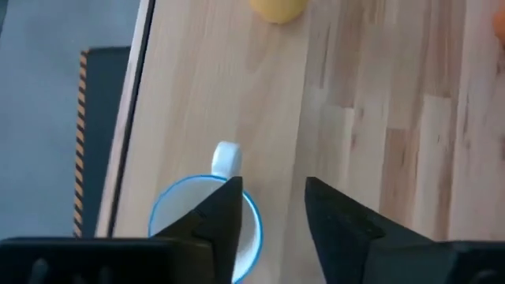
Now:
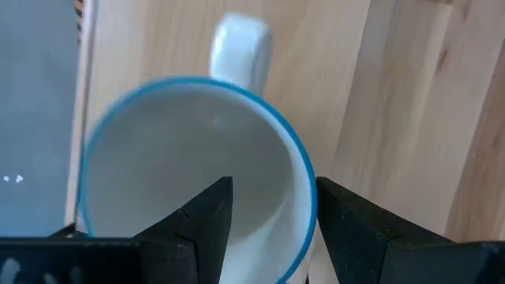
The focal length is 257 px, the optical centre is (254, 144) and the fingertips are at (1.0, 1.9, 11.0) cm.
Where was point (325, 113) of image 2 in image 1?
[278, 180]
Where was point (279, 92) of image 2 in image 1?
[249, 168]
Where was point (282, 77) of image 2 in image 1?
[251, 160]
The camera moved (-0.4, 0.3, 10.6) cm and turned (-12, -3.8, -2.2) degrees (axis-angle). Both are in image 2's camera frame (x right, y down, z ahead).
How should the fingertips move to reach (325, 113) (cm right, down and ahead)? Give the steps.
In image 1: (278, 180)
Lens distortion: small
With the camera's turn undone = (278, 180) rotated by (12, 3.8, 2.2) degrees = (295, 127)
Shift in x = 295 - 325 = -30 px
Pixels from centre = 295 - 254 = 41 px
Depth = (focal length × move right - pixels from centre × move ahead) / shift = (257 × (-0.4) - 41 × 10.6) / (-30) = (-102.8 - 434.6) / (-30) = -537.4 / (-30) = 17.9 cm
Right of the camera = (x - centre x) × depth / focal length = (325 - 254) × 17.9 / 257 = 4.9 cm
Down from the camera = (y - centre y) × depth / focal length = (113 - 144) × 17.9 / 257 = -2.2 cm
Offset = (right, down, depth) - fingertips = (4.9, -2.2, 17.9) - (1.0, 1.9, 11.0) = (3.9, -4.1, 6.9) cm
Would the fingertips close on that exact spot? no
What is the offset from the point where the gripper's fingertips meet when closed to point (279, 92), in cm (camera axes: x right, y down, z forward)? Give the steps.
In image 1: (249, 168)
Lens distortion: small
With the camera's turn undone = (249, 168) rotated by (12, 3.8, 2.2) degrees = (266, 114)
Shift in y = 114 - 92 = 22 px
Pixels from centre = 114 - 144 = -30 px
Depth = (focal length × move down - pixels from centre × move ahead) / shift = (257 × 0.3 - (-30) × 10.6) / 22 = (77.1 - (-318)) / 22 = 395.1 / 22 = 18.0 cm
Right of the camera = (x - centre x) × depth / focal length = (279 - 254) × 18.0 / 257 = 1.8 cm
Down from the camera = (y - centre y) × depth / focal length = (92 - 144) × 18.0 / 257 = -3.6 cm
Offset = (right, down, depth) - fingertips = (1.8, -3.6, 18.0) - (1.0, 1.9, 11.0) = (0.8, -5.5, 7.0) cm
Would the fingertips close on that exact spot? no
